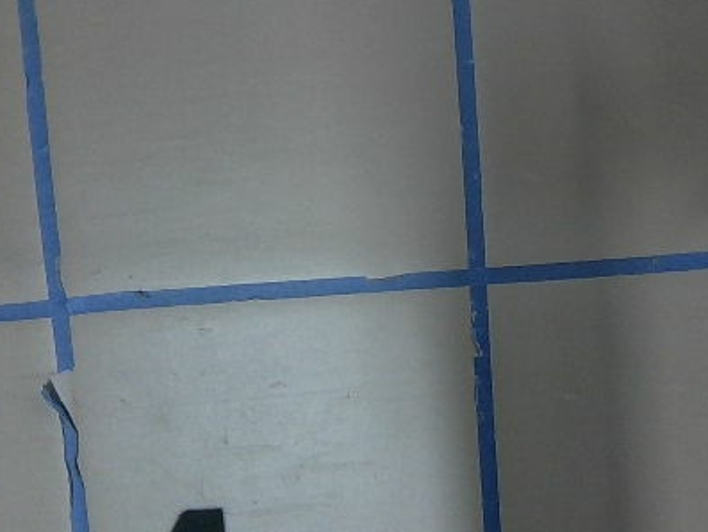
In camera coordinates, point (428,445) has a depth of 48 centimeters.
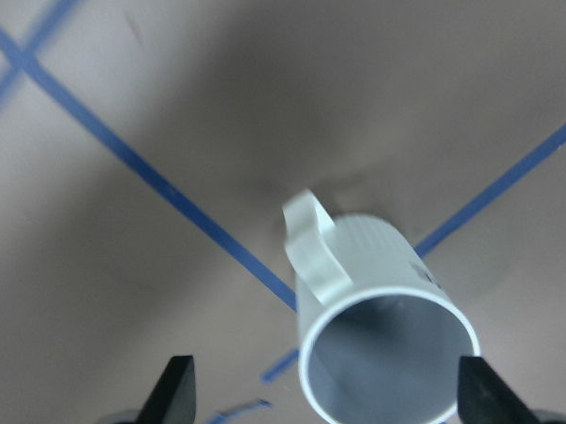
In camera coordinates, point (542,196) has a depth of 29 centimeters.
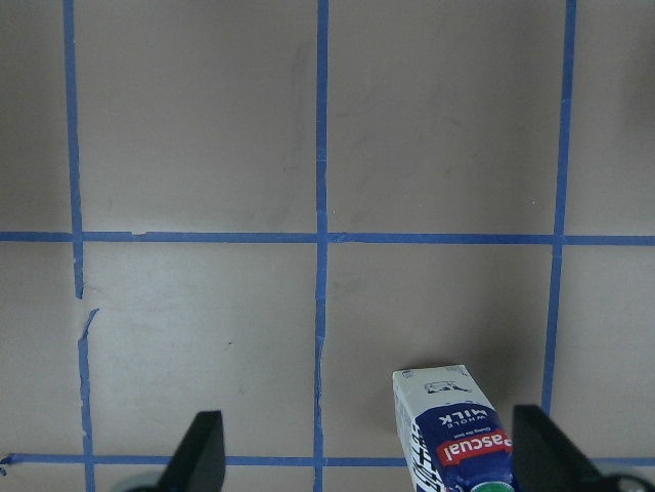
In camera coordinates, point (35,250) has a depth of 47 centimeters.
